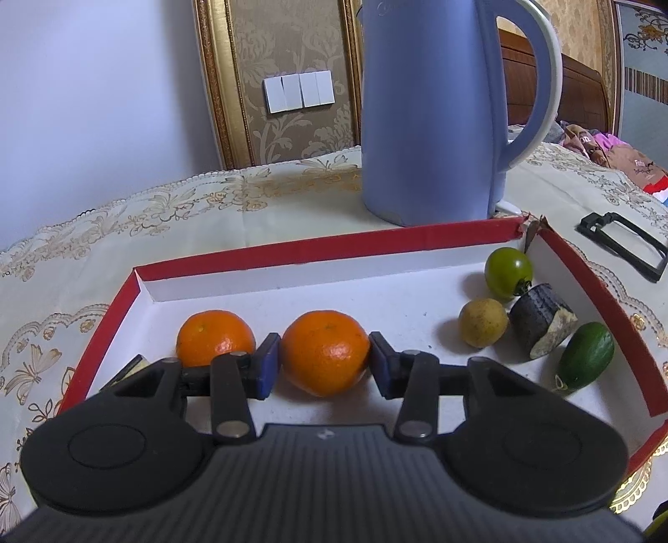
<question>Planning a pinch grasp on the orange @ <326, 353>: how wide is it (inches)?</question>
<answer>Close to 1.5 in.</answer>
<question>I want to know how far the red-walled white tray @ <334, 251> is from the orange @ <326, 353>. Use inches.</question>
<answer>They're about 3.9 in apart.</answer>
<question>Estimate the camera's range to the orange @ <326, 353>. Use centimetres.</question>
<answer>I'd estimate 12.3 cm.</answer>
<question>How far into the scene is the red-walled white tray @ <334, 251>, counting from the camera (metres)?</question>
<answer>Around 0.212 m.</answer>
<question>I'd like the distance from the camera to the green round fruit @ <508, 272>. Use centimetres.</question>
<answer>Around 17.2 cm.</answer>
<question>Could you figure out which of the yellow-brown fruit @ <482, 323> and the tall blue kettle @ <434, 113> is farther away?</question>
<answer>the tall blue kettle</answer>
